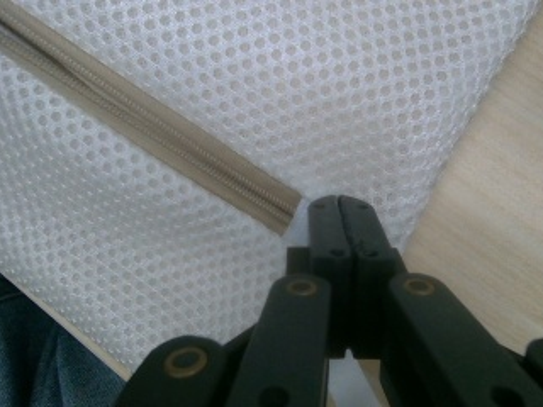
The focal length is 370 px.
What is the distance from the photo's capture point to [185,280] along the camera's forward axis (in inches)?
4.63

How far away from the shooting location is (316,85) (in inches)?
4.30

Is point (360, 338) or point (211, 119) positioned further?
point (211, 119)

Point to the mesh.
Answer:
(352, 94)

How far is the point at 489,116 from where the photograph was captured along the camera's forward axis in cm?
10.4

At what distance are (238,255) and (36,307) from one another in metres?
0.18

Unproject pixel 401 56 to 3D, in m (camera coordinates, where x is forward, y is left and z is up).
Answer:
(0.106, -0.038, 0.043)

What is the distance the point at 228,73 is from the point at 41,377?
0.19 m

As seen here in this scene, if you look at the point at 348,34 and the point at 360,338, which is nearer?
the point at 360,338

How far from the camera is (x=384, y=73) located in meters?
0.11

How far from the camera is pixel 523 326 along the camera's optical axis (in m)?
0.10

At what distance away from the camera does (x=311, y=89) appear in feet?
0.36

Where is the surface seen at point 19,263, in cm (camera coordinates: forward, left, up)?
(12.8, 8.2, -2.0)

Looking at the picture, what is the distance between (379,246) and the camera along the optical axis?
0.07 metres

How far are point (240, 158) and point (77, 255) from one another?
6.1 cm

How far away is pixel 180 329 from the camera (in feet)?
0.34

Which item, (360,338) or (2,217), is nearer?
(360,338)

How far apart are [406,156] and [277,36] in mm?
53
